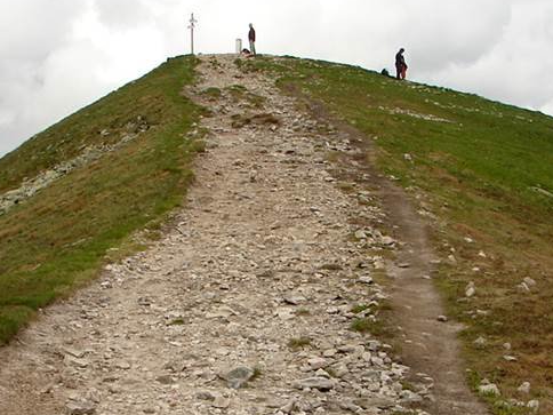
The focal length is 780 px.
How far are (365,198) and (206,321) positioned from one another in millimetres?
14070

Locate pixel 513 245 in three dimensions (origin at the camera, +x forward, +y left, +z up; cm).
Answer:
(3038, -901, -148)

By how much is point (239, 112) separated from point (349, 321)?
31.2 meters

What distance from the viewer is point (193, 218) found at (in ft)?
102

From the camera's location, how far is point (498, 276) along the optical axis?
25308 millimetres

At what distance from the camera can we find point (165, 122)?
4852cm

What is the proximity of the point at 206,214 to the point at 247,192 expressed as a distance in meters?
3.44

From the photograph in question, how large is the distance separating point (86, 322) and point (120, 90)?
47.5 m

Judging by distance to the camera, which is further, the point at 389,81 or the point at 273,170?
the point at 389,81

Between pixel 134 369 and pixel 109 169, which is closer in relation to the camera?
pixel 134 369

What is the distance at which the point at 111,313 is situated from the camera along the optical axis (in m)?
21.8

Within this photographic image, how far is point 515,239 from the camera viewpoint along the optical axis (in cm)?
3148

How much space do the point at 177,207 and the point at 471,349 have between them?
16.0 metres

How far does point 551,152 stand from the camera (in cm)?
5604

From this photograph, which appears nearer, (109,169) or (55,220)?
(55,220)

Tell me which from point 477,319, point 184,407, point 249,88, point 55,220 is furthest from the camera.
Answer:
point 249,88

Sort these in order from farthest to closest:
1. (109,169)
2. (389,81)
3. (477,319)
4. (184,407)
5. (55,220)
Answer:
(389,81) → (109,169) → (55,220) → (477,319) → (184,407)

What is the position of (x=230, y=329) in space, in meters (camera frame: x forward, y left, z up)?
(20.66, 1.25, -3.29)

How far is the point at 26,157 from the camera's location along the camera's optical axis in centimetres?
5755

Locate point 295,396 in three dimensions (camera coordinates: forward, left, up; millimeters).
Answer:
(16460, -404, -4048)

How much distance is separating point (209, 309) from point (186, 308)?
69 centimetres

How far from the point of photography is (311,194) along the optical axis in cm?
3411

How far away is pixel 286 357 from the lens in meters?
18.7
